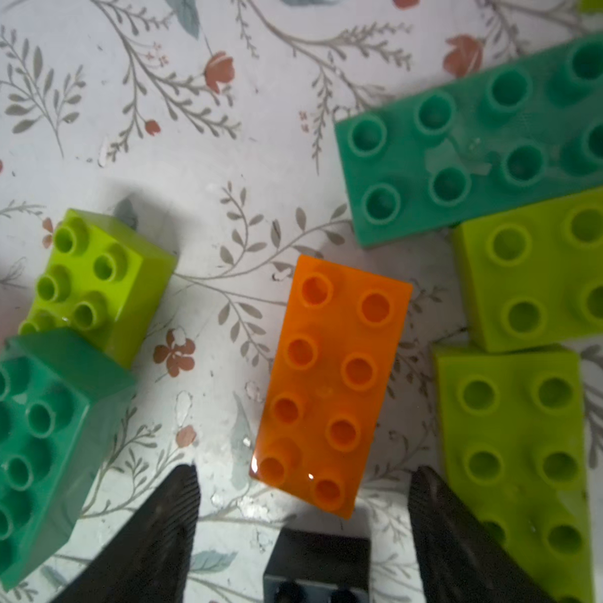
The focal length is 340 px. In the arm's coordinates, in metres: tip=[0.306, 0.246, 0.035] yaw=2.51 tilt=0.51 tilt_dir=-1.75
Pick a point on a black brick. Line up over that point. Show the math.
Black brick: pixel (319, 566)
Going straight down, the gripper lands at: (305, 487)
Gap right in the picture ≈ 0.002 m
Gap up in the picture ≈ -0.027 m
Picture right, in the arm's axes = (cos(yaw), sin(yaw)) = (cos(2.51), sin(2.51)) = (-0.807, 0.590)
Picture up, in the arm's axes = (-sin(yaw), cos(yaw)) = (-0.590, -0.807)
Move = gap right × picture right + gap up × picture up = 0.002 × (-0.807, 0.590) + (-0.027) × (-0.590, -0.807) = (0.014, 0.023) m
New position = tip + move = (0.306, 0.246) + (0.014, 0.023) = (0.320, 0.269) m
Length of the move = √(0.014² + 0.023²) = 0.027 m
Already lined up (within 0.02 m)? 0.027 ≥ 0.02, so no
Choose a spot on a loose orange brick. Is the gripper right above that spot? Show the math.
Loose orange brick: pixel (334, 386)
Going straight down, the gripper lands at: (305, 487)
Gap right in the picture ≈ 0.009 m
Gap up in the picture ≈ 0.027 m
Picture right, in the arm's axes = (cos(yaw), sin(yaw)) = (cos(2.51), sin(2.51)) = (-0.807, 0.590)
Picture up, in the arm's axes = (-sin(yaw), cos(yaw)) = (-0.590, -0.807)
Move = gap right × picture right + gap up × picture up = 0.009 × (-0.807, 0.590) + 0.027 × (-0.590, -0.807) = (-0.023, -0.016) m
New position = tip + move = (0.306, 0.246) + (-0.023, -0.016) = (0.283, 0.230) m
Length of the move = √((-0.023)² + (-0.016)²) = 0.028 m
Lined up (within 0.02 m)? 0.028 ≥ 0.02, so no
